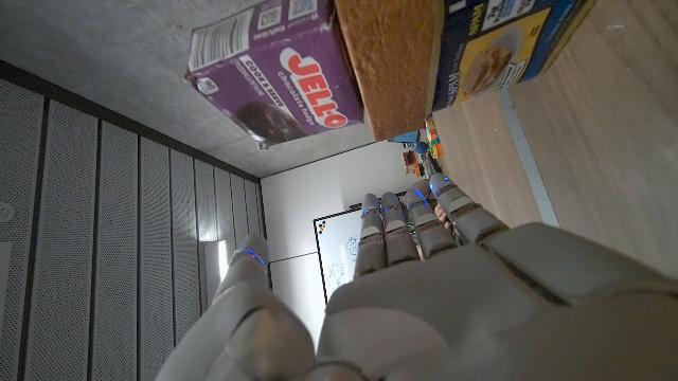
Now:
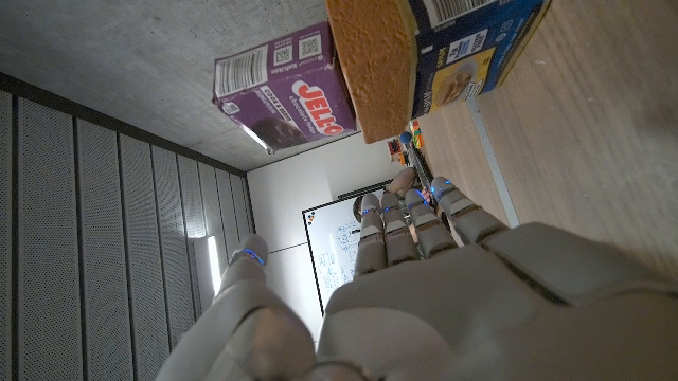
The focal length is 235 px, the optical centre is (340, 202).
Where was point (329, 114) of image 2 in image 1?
[330, 99]
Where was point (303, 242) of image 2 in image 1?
[312, 252]
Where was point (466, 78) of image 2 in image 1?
[505, 56]
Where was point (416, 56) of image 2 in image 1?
[443, 15]
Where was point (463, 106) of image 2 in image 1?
[494, 100]
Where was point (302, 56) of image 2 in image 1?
[292, 16]
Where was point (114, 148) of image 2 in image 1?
[135, 152]
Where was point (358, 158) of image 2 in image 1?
[372, 168]
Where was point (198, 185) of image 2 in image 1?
[213, 190]
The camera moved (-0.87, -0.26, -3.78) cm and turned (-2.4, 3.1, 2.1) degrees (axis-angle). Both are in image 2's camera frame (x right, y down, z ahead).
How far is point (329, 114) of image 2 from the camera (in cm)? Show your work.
In image 1: (330, 99)
Lens distortion: small, but non-square pixels can throw off triangulation
Estimated depth ≈ 18.2 cm
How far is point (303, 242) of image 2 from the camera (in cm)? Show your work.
In image 1: (312, 252)
Lens distortion: small
With the camera's turn undone = (312, 252) rotated by (2.4, -3.1, -2.1) degrees = (301, 243)
Disparity in x = 301 - 303 = -2 px, too small to triangulate
Estimated depth ≈ 256.8 cm
